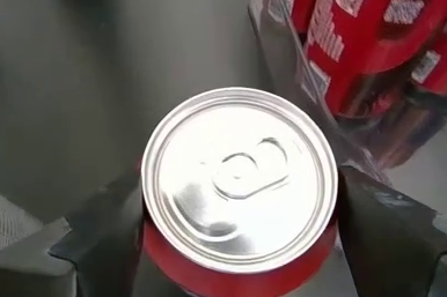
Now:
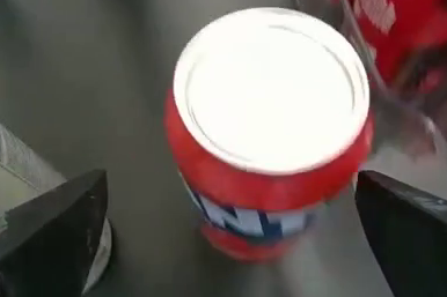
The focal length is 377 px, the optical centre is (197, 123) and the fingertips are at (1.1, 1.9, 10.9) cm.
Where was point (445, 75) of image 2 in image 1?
[396, 96]
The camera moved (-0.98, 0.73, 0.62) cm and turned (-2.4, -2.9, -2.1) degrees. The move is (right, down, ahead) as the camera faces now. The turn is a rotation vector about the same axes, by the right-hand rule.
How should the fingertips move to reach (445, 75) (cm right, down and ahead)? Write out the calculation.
Match in image 1: (396, 96)
Lens distortion: small
With the camera's turn undone = (396, 96) rotated by (2.4, 2.9, 2.1) degrees = (423, 87)
Shift in x = 423 - 445 = -22 px
Pixels from centre = 423 - 197 = 226 px
Depth = (focal length · move right - pixels from centre · move ahead) / shift = (377 · (-0.98) - 226 · 0.62) / (-22) = (-369.46 - 140.12) / (-22) = -509.58 / (-22) = 23.2 cm
Right of the camera ≈ 15.5 cm
Down from the camera ≈ -3.0 cm
From the fingertips = (right, down, depth) - fingertips = (15.5, -3.0, 23.2) - (1.1, 1.9, 10.9) = (14.4, -4.9, 12.3) cm
Would closing now pinch that exact spot? no
